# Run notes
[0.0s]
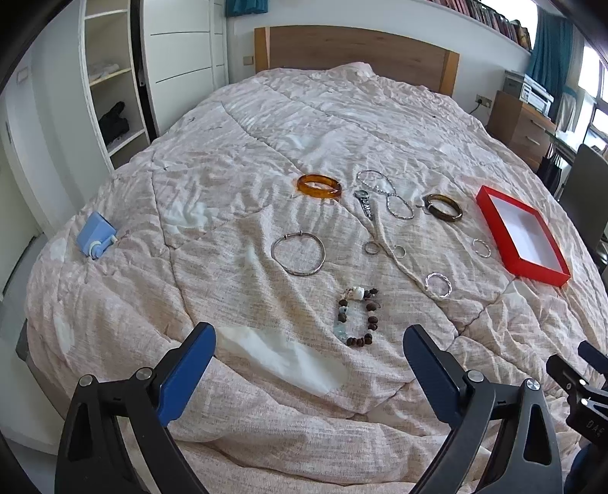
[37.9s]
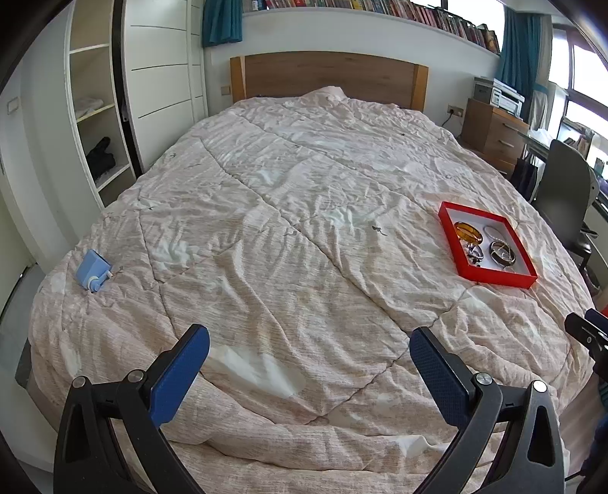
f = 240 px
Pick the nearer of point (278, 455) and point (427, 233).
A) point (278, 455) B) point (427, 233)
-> A)
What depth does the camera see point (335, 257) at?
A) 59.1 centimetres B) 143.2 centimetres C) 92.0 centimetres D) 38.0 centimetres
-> D)
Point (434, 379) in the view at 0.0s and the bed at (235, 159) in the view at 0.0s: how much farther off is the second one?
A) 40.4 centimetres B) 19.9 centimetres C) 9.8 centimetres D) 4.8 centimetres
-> A)
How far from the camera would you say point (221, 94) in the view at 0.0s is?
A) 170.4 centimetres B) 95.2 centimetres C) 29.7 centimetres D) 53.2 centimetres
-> B)
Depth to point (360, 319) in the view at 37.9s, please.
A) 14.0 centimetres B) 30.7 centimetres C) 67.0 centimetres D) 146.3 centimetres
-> B)
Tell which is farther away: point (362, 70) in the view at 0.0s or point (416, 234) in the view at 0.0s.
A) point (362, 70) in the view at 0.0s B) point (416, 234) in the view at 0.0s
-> A)
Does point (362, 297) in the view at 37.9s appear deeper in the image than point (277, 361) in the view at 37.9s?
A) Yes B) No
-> A)
